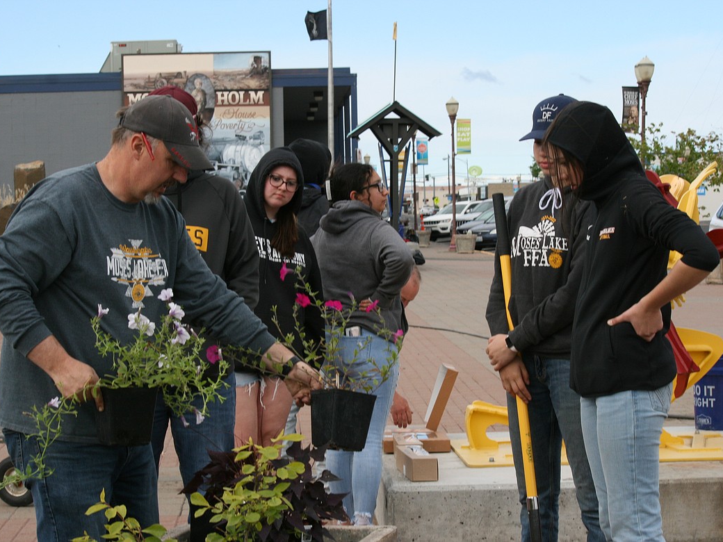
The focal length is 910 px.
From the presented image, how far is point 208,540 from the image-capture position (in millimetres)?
2487

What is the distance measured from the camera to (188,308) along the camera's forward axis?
3.08m

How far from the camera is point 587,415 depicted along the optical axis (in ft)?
9.92

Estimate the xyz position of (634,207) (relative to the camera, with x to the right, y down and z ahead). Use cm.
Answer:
(83, -19, 278)

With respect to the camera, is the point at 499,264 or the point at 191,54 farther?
the point at 191,54

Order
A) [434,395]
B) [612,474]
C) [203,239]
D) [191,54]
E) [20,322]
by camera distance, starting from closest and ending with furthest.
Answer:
1. [20,322]
2. [612,474]
3. [203,239]
4. [434,395]
5. [191,54]

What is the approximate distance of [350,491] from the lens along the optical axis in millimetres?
4394

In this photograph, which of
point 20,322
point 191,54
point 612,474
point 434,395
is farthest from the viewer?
point 191,54

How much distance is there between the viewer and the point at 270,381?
418 centimetres

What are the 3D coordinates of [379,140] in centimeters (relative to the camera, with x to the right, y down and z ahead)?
(32, -235, 1643)

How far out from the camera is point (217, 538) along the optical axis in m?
2.47

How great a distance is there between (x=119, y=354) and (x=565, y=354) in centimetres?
171

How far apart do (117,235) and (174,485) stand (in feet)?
10.8

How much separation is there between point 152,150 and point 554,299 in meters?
1.57

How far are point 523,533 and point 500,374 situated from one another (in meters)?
0.68

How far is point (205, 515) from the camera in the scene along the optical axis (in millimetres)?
2695

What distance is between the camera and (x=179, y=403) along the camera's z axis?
2.65m

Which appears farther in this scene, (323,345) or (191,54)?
(191,54)

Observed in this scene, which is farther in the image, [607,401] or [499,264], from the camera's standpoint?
[499,264]

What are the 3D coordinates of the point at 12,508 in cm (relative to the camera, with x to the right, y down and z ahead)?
(-200, 136, 519)

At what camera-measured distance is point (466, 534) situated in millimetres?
4375

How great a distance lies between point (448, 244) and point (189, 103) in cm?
3506

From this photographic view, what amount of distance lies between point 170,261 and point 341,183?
1.86 m
